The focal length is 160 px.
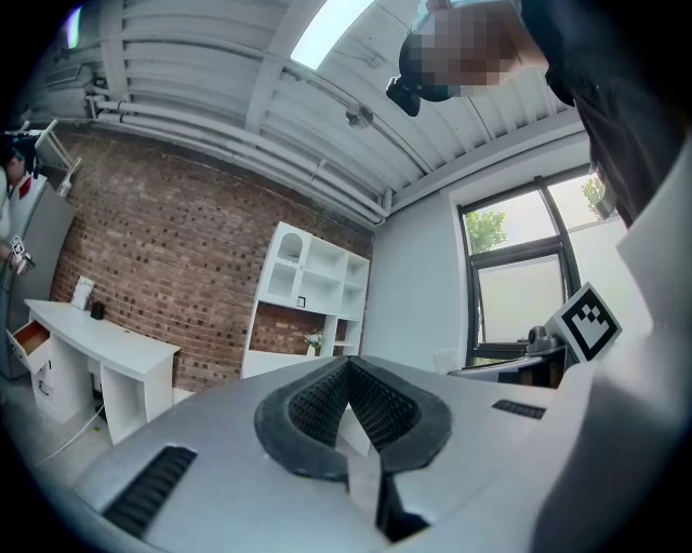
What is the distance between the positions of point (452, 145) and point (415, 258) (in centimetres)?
127.9

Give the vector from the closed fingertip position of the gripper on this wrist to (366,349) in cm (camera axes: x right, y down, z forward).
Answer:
(23.2, 86.4, 177.1)

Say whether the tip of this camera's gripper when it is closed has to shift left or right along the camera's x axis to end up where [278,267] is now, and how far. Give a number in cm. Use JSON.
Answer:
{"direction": "left", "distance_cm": 53.5}

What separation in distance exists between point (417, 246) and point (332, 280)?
3.299ft

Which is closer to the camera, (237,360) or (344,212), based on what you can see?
(237,360)

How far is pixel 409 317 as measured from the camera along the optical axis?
5.135 ft

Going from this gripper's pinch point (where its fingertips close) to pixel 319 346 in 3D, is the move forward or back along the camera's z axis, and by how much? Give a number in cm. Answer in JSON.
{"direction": "forward", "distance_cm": 129.1}

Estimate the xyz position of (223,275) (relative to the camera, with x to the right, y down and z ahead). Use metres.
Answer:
(-1.049, 0.011, 1.198)

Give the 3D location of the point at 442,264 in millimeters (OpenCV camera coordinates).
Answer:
(916, -101, 1418)

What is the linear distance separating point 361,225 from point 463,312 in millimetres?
1674

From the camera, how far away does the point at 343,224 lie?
2.06 meters

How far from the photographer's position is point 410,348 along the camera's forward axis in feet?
4.76

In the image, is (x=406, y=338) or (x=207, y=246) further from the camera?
(x=406, y=338)

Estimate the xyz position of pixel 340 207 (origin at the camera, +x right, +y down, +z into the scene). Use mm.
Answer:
(-83, -872, 2031)

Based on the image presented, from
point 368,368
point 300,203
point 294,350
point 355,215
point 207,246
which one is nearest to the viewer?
point 368,368

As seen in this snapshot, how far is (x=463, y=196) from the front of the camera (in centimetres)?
144.5

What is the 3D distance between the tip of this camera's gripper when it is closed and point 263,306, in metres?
1.47

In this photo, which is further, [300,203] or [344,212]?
[344,212]

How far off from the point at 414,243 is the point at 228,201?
78.12 inches

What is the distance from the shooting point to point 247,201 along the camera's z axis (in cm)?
139.0

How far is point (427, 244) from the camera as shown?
1.60m

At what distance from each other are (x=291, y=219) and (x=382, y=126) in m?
1.30

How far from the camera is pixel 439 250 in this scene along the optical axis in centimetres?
147.7

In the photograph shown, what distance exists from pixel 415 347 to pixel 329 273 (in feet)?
3.75

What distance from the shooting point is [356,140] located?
4.625ft

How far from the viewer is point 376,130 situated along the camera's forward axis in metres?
1.26

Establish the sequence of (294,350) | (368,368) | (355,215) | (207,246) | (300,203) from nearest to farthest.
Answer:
(368,368) → (207,246) → (294,350) → (300,203) → (355,215)
